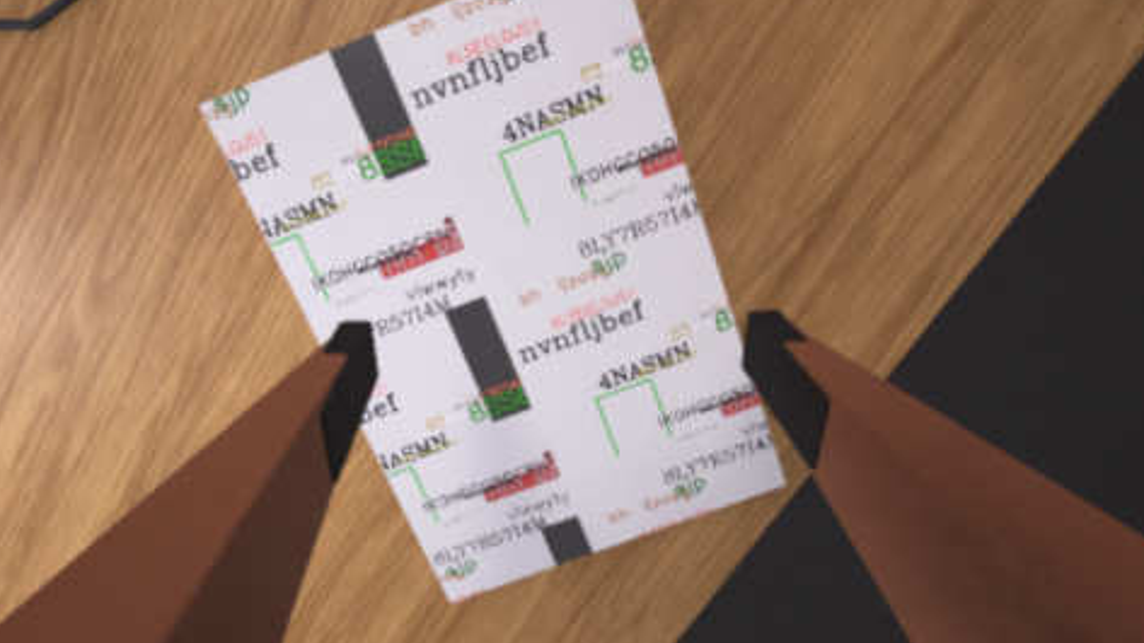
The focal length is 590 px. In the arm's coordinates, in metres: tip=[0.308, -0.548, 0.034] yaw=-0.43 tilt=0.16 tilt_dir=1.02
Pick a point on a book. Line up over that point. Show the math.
Book: at (511, 269)
Going straight down, the gripper lands at: (539, 267)
Gap right in the picture ≈ -0.012 m
Gap up in the picture ≈ 0.000 m
Picture right, in the arm's axes = (cos(yaw), sin(yaw)) = (cos(-0.43), sin(-0.43)) = (0.909, -0.417)
Picture up, in the arm's axes = (-sin(yaw), cos(yaw)) = (0.417, 0.909)
Move = gap right · picture right + gap up · picture up = -0.012 · (0.909, -0.417) + 0.000 · (0.417, 0.909) = (-0.011, 0.005) m
Goal = tip + move = (0.308, -0.548) + (-0.011, 0.005) = (0.297, -0.543) m
Distance to move = √((-0.011)² + 0.005²) = 0.012 m
Lined up already (within 0.02 m)? 0.012 < 0.02, so yes
